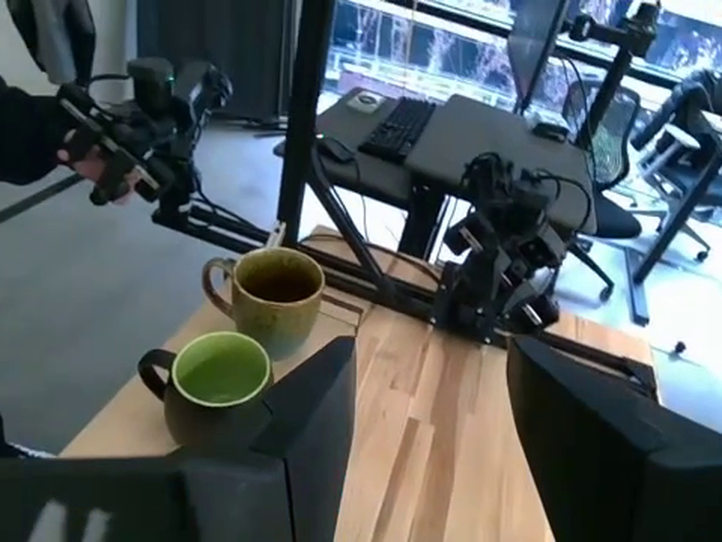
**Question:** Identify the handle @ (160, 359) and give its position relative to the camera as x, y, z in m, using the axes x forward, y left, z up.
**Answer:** (0.456, 0.218, -0.081)

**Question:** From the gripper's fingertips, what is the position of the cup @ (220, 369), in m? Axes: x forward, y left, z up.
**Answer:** (0.385, 0.185, -0.080)

